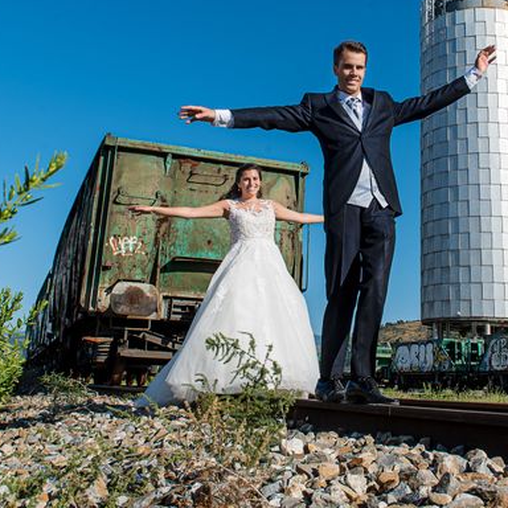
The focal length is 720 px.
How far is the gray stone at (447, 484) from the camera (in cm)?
246.3
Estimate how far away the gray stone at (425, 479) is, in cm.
260.0
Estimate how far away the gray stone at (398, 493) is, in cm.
246.2
